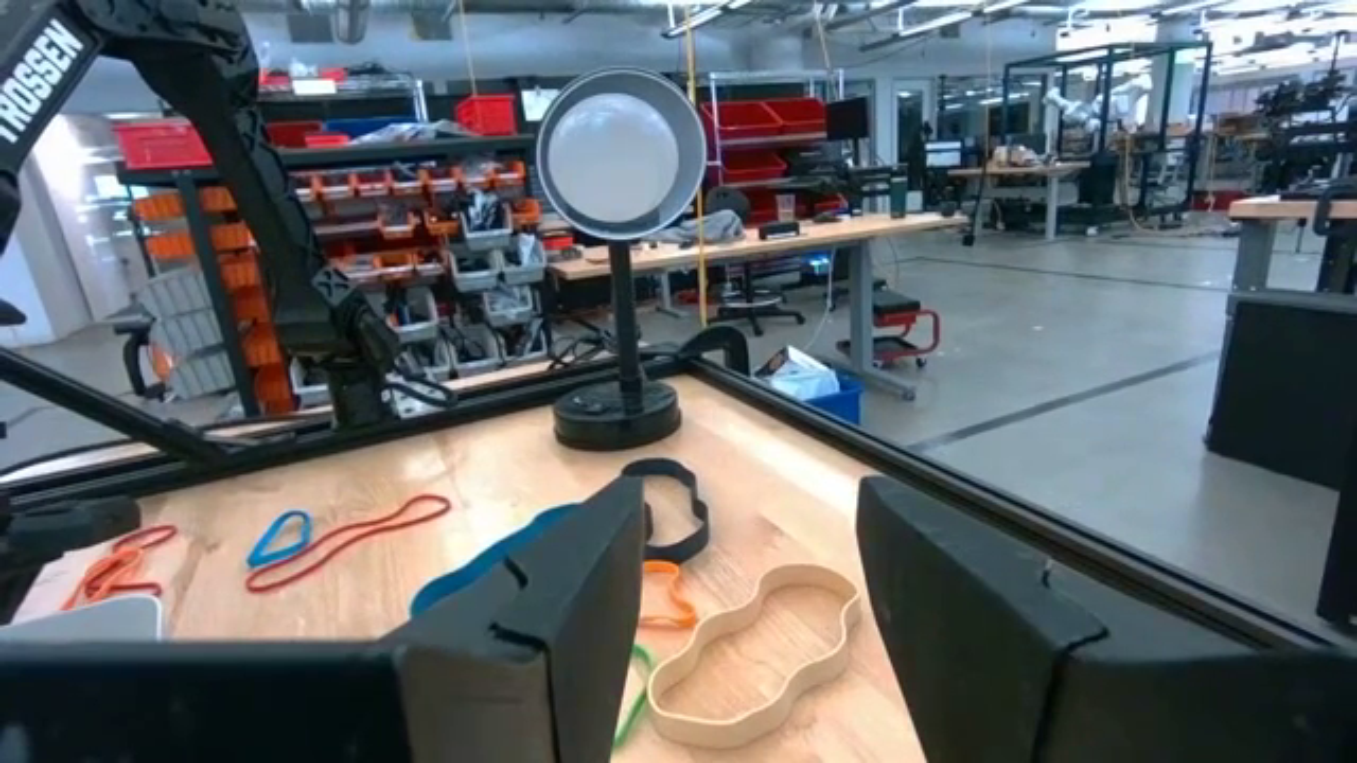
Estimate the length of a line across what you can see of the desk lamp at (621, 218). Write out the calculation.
True span ≈ 31.6 cm
Edges: (621, 68), (621, 448)
Apparent span = 448 - 68 = 380 px
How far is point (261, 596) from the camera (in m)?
0.45
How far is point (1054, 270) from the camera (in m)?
4.78
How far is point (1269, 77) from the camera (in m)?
4.77
